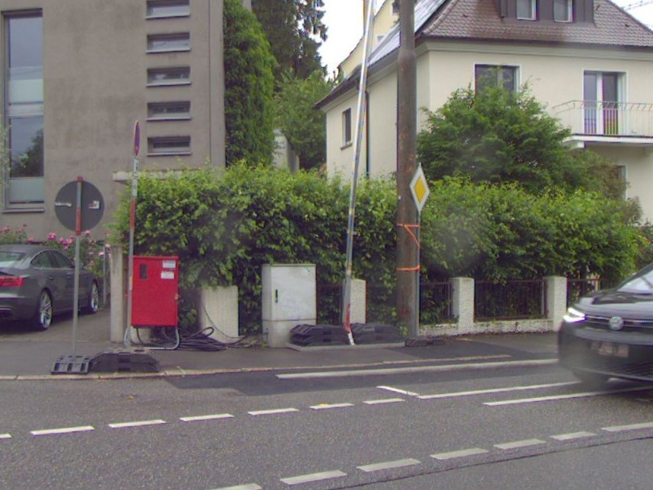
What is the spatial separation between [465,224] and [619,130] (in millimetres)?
13847

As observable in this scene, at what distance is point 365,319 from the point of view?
11.8 meters

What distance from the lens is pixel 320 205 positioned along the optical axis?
40.1 feet

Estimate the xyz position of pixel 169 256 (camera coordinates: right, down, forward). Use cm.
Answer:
(-225, 15, 1053)

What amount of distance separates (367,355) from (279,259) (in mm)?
2106

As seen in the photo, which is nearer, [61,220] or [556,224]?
[61,220]

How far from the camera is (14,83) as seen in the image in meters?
18.4

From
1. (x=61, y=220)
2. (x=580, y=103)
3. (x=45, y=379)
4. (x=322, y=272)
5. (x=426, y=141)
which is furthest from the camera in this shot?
(x=580, y=103)

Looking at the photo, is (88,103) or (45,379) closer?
(45,379)

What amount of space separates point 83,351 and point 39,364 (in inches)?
20.8

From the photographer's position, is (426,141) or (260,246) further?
(426,141)

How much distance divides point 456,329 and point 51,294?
714 centimetres

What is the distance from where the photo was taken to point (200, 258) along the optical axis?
442 inches

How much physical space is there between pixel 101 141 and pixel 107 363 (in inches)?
422

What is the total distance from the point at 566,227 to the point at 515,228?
1.46 m

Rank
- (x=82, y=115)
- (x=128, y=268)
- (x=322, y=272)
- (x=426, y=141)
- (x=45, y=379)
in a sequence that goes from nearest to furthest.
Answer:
(x=45, y=379) < (x=128, y=268) < (x=322, y=272) < (x=82, y=115) < (x=426, y=141)

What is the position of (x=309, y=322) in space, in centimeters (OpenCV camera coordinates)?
(-27, 112, 1121)

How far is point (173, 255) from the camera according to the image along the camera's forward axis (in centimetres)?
1119

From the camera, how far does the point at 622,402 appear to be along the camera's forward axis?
28.3ft

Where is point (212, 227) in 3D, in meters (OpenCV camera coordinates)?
(-1.71, -0.26, 11.00)

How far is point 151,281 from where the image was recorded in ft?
34.4

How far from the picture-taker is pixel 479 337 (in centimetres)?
1302

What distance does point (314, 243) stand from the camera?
12123 millimetres
